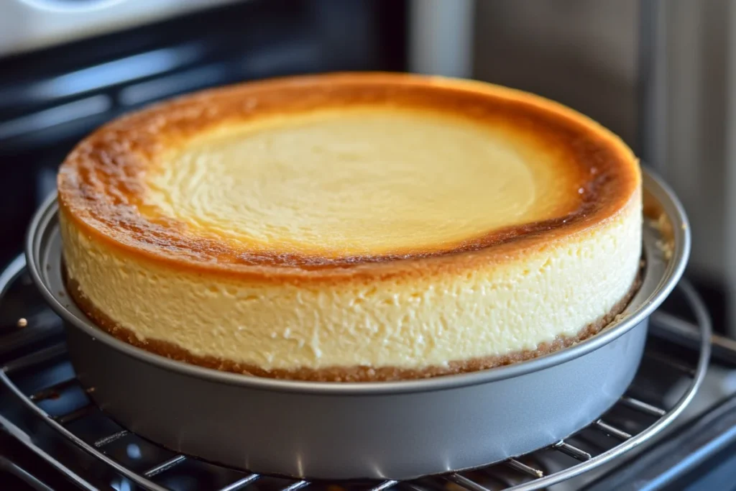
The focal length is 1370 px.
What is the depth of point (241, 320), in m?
0.505
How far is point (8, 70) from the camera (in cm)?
66.9
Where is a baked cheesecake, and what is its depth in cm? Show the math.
Location: (354, 228)
Edges: (62, 228), (641, 223)
Span in pixels = √((641 − 62)² + (228 − 223)²) = 579 px
Real span ≈ 23.4 cm
Depth = focal length × real span ÷ span in pixels = 1370 × 23.4 ÷ 579 = 55.4 cm
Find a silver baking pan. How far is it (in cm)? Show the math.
Location: (361, 410)
Edges: (93, 395), (629, 379)
Span in pixels = √((629 − 93)² + (395 − 379)²) = 536 px
Real span ≈ 20.2 cm
Depth = focal length × real span ÷ span in pixels = 1370 × 20.2 ÷ 536 = 51.6 cm
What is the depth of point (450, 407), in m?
0.503
